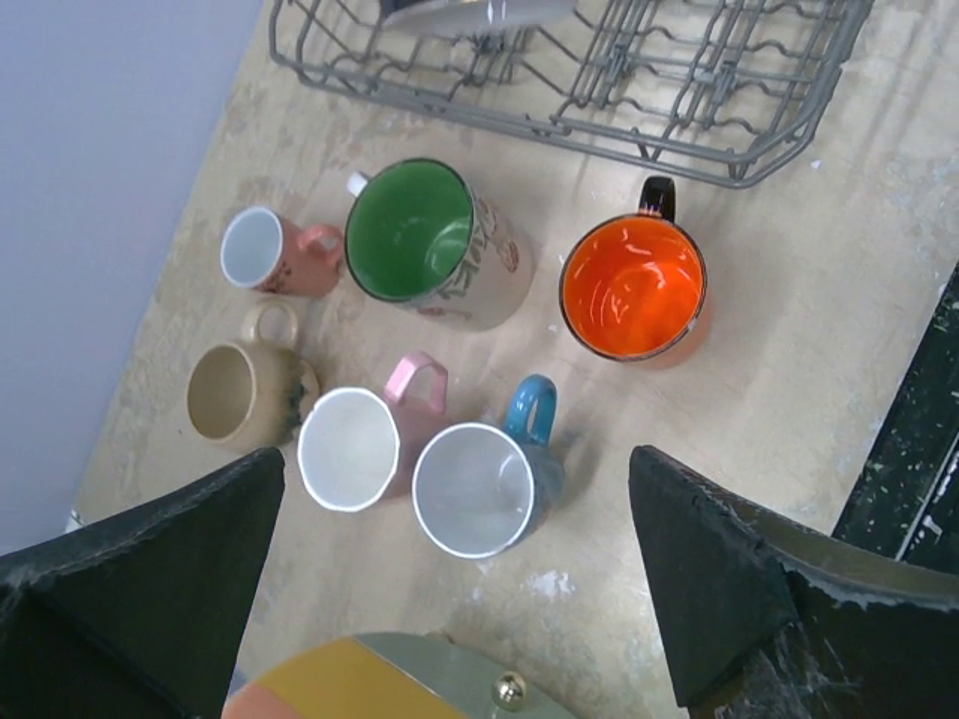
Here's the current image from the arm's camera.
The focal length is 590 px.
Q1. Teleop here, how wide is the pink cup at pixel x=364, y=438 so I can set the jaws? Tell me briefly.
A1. Around 0.077 metres across.

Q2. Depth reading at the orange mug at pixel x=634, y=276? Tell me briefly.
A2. 0.420 metres or so.

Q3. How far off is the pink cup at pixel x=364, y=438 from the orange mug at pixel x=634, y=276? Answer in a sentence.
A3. It comes to 0.234 metres.

